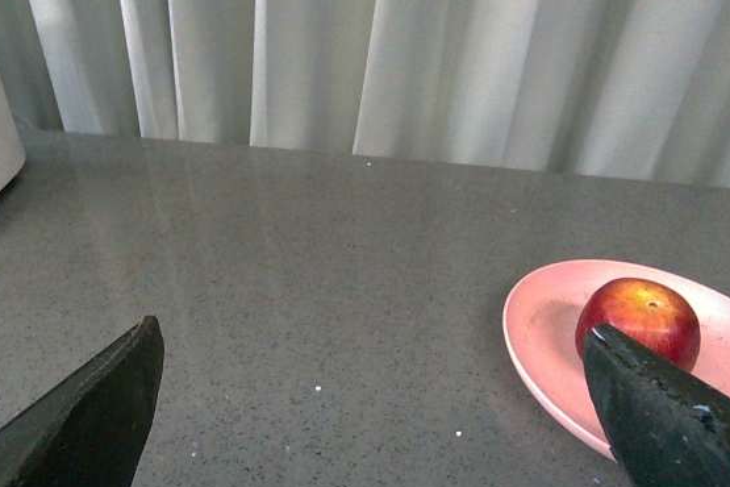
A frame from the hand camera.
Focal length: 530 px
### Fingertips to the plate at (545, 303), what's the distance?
~41.7 centimeters

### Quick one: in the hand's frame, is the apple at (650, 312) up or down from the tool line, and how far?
16.3 centimeters down

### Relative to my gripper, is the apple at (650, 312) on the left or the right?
right

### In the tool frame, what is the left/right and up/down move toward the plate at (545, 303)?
19.4 centimeters to the right, 22.3 centimeters down

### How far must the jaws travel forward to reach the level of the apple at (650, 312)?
~20.8 centimeters

